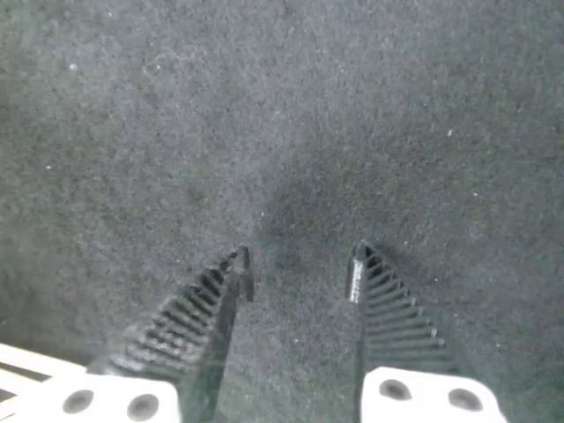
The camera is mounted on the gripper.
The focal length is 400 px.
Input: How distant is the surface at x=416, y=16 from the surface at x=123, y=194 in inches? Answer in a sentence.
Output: They're about 4.3 in apart.
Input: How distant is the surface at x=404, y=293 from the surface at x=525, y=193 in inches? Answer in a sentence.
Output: They're about 2.2 in apart.
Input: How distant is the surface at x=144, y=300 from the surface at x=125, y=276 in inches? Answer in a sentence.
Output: They're about 0.4 in apart.
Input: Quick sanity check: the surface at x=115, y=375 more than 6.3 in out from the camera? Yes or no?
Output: No
